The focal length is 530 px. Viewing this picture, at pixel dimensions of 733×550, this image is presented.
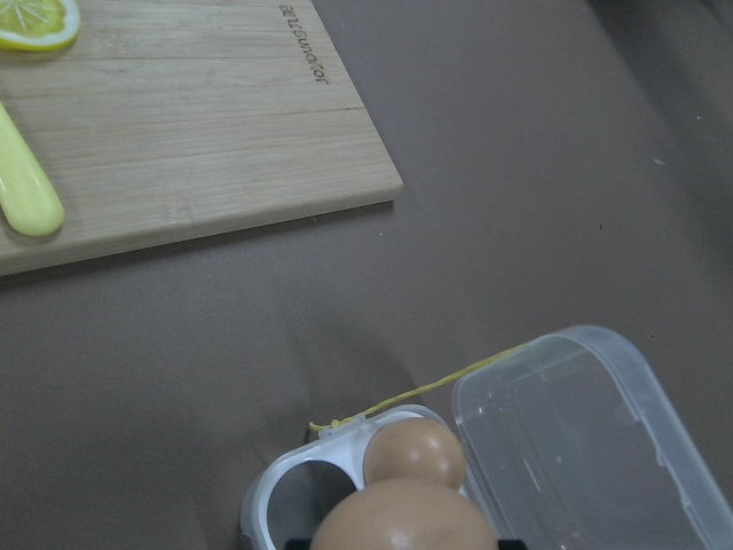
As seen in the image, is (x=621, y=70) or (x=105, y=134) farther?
(x=621, y=70)

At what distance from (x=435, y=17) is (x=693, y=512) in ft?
1.421

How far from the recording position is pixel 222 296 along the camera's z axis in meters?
0.277

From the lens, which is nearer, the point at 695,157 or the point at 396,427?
the point at 396,427

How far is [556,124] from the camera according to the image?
476 millimetres

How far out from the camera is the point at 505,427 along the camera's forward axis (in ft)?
0.834

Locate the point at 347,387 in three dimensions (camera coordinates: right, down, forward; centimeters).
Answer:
(-1.0, 5.8, 28.4)

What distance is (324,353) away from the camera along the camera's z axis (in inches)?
11.30

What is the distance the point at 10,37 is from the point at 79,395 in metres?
0.178

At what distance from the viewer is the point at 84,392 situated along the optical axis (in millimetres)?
232

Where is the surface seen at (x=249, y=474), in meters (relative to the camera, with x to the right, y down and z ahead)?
(-0.054, 0.090, 0.245)

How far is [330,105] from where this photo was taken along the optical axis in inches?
13.59

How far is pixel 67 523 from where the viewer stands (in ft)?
0.688

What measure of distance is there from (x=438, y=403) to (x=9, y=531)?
20.5cm

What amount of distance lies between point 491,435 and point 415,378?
6.0 cm

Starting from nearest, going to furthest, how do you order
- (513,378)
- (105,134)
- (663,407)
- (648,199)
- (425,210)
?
(663,407)
(513,378)
(105,134)
(425,210)
(648,199)

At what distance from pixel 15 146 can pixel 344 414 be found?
200mm

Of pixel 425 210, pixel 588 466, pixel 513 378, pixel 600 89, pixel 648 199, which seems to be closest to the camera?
pixel 588 466

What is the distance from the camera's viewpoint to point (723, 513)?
0.168 m

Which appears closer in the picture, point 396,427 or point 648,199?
point 396,427

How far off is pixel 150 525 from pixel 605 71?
1.889 ft

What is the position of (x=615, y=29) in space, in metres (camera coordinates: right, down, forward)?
(0.288, -0.288, 0.614)

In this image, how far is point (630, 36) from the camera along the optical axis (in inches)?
24.52
